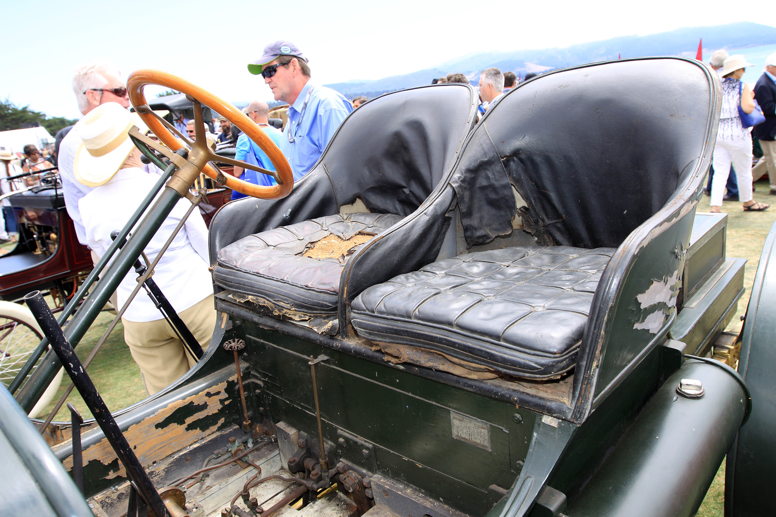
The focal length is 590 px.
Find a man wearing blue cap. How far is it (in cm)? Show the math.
Pixel: (302, 103)
Edges: (277, 41), (319, 157)
Size in pixels = sqrt((319 - 277)**2 + (157 - 41)**2) = 123 px
Actual size ~ 59.0 cm
Distance from the camera = focal length * actual size / size in pixels = 590 * 59.0 / 123 = 283.0 cm
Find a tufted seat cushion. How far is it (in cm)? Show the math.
Pixel: (490, 308)
Edges: (351, 318), (590, 302)
Size in pixels = sqrt((590 - 351)**2 + (318 - 302)**2) = 240 px
Actual size ~ 53.6 cm
Distance from the camera = focal length * actual size / size in pixels = 590 * 53.6 / 240 = 131.8 cm
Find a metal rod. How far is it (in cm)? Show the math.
Pixel: (88, 284)
Edges: (14, 393), (179, 151)
Size in pixels = sqrt((179 - 14)**2 + (393 - 151)**2) = 293 px
Actual size ~ 66.2 cm
Distance from the camera = focal length * actual size / size in pixels = 590 * 66.2 / 293 = 133.3 cm
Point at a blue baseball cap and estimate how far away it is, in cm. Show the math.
Pixel: (275, 54)
Edges: (247, 67), (296, 46)
Size in pixels = sqrt((296 - 247)**2 + (67 - 46)**2) = 53 px
Actual size ~ 25.0 cm
Distance from the camera = focal length * actual size / size in pixels = 590 * 25.0 / 53 = 278.3 cm
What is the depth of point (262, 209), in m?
2.042
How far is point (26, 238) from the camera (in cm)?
393.0
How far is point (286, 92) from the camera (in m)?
2.870
